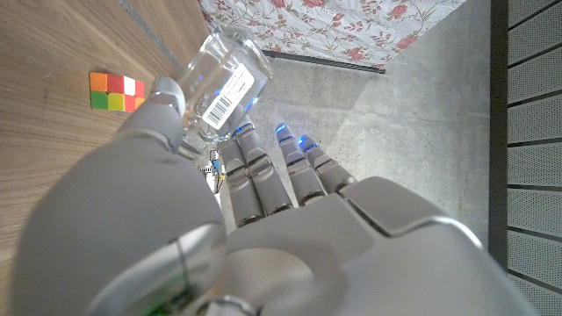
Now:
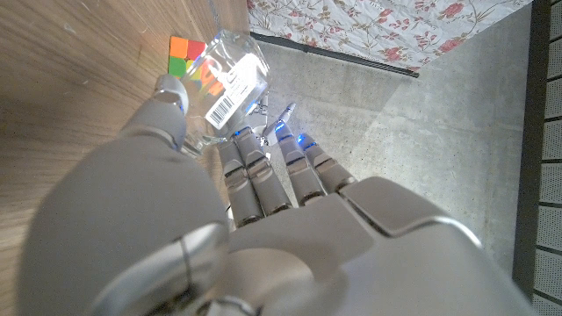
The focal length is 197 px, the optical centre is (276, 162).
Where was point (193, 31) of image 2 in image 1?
[124, 60]
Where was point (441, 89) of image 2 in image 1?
[408, 83]
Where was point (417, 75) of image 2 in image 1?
[384, 72]
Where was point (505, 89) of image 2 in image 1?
[470, 78]
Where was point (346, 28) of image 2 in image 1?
[305, 33]
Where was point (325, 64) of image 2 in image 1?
[293, 68]
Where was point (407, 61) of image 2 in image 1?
[370, 59]
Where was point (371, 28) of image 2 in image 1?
[329, 32]
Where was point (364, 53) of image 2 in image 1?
[329, 55]
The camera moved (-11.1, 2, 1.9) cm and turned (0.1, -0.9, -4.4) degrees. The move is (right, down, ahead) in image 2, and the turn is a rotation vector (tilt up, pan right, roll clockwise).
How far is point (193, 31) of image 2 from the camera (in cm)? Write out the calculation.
In image 1: (124, 60)
Lens distortion: small, but non-square pixels can throw off triangulation
Depth by eye ≈ 33.6 cm
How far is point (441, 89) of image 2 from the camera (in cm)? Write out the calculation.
In image 1: (408, 83)
Lens distortion: small, but non-square pixels can throw off triangulation
Depth by eye ≈ 107.6 cm
